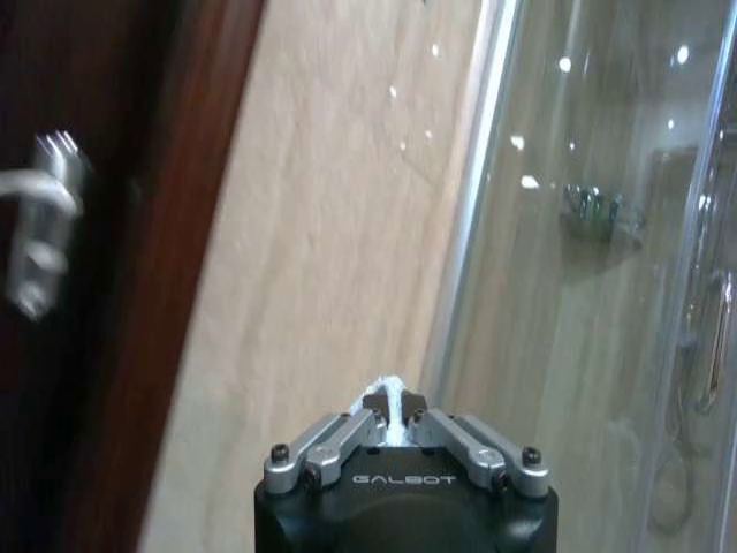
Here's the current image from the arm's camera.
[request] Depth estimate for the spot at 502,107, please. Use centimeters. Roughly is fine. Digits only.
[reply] 78
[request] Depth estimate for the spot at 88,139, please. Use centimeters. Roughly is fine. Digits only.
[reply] 40
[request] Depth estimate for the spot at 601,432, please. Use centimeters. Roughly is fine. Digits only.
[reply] 57
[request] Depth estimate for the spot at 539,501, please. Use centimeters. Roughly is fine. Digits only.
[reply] 12
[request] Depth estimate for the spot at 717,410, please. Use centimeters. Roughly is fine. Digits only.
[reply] 52
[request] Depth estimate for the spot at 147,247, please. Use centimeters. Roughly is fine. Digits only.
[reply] 38
